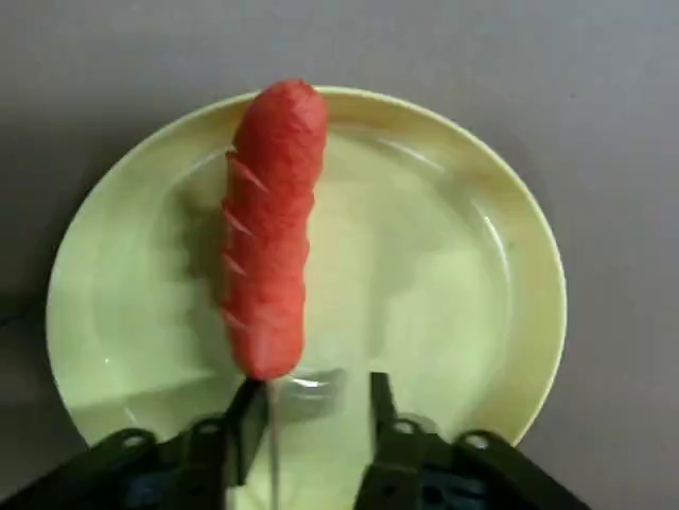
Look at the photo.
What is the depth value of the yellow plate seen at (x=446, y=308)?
164 millimetres
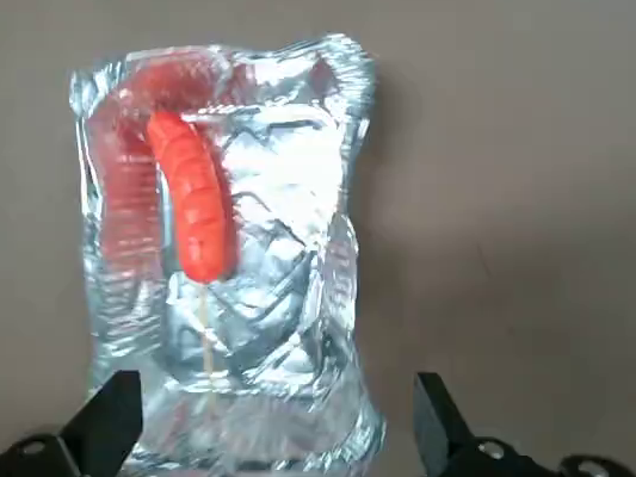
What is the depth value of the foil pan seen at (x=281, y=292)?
266 millimetres
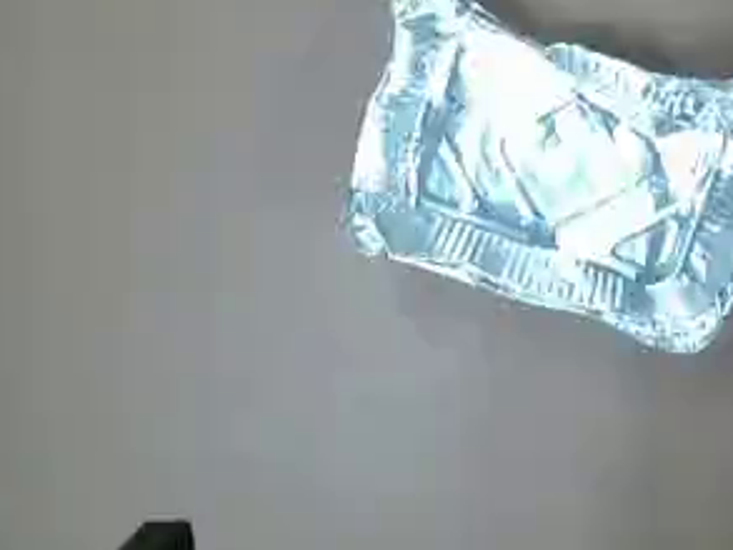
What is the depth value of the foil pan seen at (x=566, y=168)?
549 millimetres
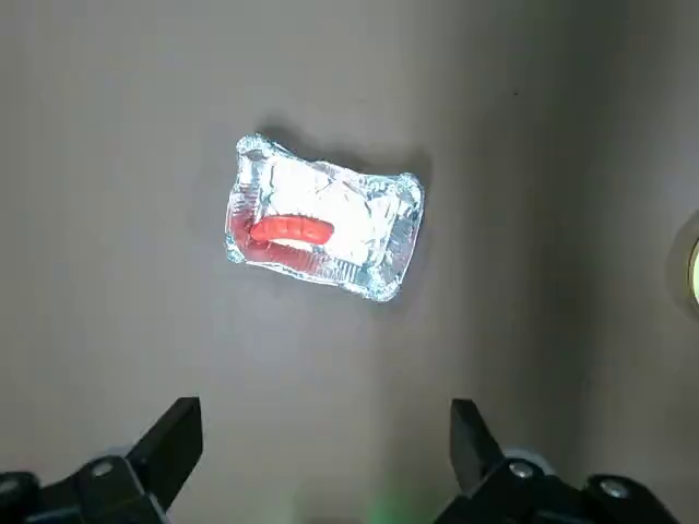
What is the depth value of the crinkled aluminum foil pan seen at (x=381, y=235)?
519 millimetres
